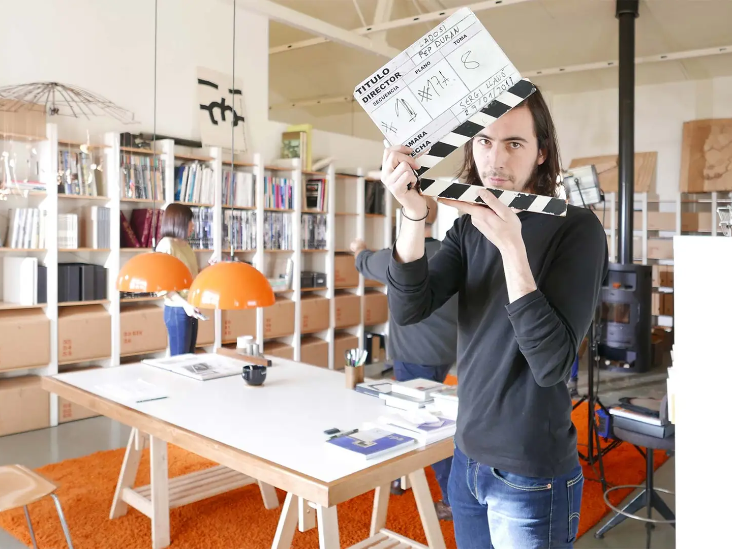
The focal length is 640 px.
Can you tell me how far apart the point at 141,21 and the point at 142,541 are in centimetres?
435

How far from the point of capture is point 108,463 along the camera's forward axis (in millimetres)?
4143

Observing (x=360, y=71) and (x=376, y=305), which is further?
(x=360, y=71)

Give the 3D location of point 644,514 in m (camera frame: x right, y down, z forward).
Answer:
(1.51, 1.30, 3.33)

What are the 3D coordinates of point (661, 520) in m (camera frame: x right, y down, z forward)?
(1.51, 1.26, 3.16)

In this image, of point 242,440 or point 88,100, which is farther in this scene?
point 88,100

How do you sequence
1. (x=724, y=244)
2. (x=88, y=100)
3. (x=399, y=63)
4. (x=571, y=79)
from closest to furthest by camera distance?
(x=399, y=63) < (x=724, y=244) < (x=88, y=100) < (x=571, y=79)

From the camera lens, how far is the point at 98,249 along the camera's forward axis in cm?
515

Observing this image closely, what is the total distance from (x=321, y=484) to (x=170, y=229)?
3052mm

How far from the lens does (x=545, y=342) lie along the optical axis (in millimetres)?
1121

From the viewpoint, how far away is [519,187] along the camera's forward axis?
131 cm

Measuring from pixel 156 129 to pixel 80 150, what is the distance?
730 mm

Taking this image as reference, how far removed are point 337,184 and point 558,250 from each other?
6.26 metres

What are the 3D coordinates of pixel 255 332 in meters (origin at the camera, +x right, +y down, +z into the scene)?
(-1.05, 0.56, 6.19)

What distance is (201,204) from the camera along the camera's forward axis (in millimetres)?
5772

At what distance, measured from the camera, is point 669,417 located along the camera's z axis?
229 cm

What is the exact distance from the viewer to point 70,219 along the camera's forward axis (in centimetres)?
500

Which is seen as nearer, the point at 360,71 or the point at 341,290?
the point at 341,290

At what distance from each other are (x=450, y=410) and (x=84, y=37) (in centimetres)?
450

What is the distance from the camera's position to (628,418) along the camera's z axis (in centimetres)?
299

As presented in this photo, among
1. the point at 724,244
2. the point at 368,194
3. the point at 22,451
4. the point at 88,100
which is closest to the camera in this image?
the point at 724,244

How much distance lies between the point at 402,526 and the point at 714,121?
7472mm

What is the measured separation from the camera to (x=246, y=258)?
6.42m
